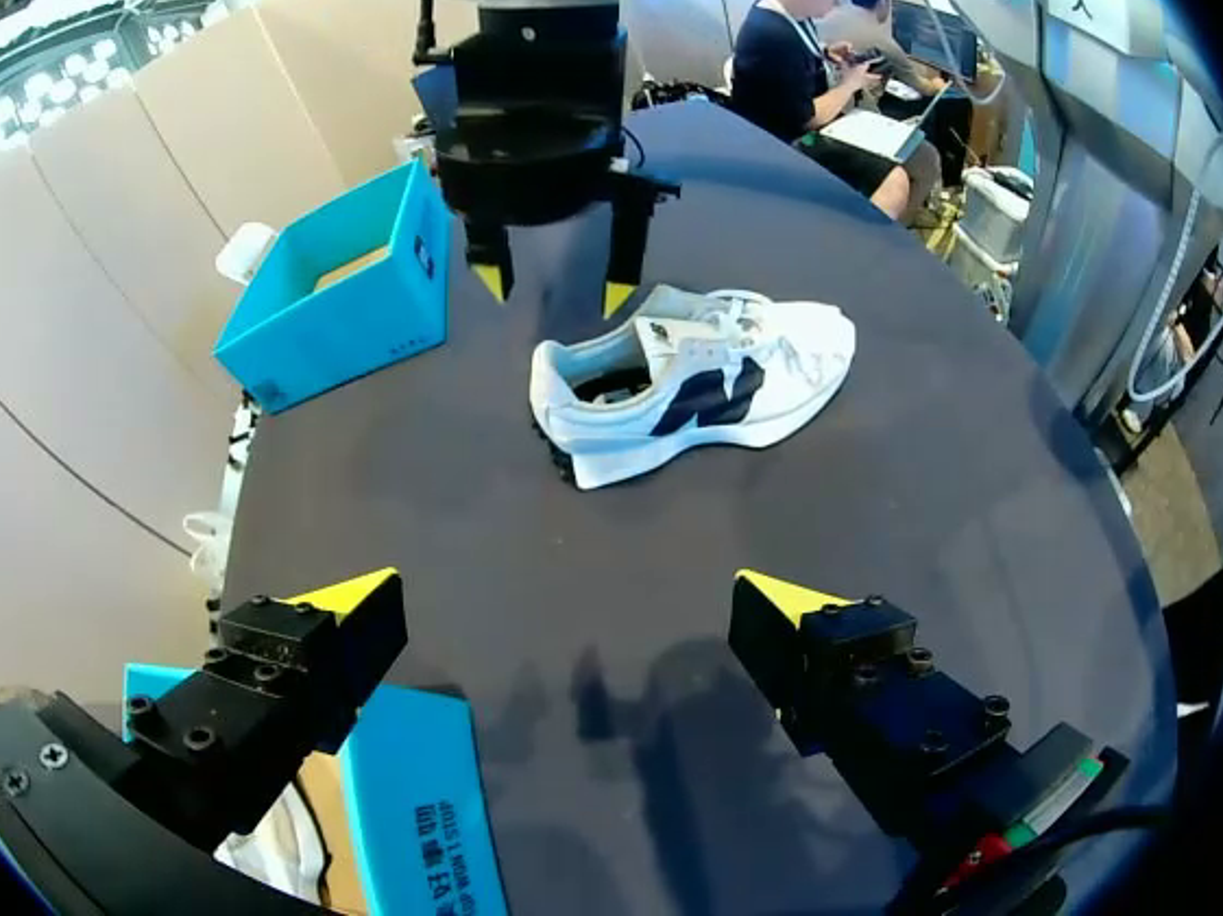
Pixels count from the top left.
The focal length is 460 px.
Prompt: Let's figure out how wide the shoe @ column 737, row 369 is. Roughly is fine. Don't use digits.
Response: thirteen centimetres

Prompt: how far the shoe @ column 737, row 369 from the teal box @ column 293, row 343
Roughly is fine. Don't use digits.
Response: fifty centimetres

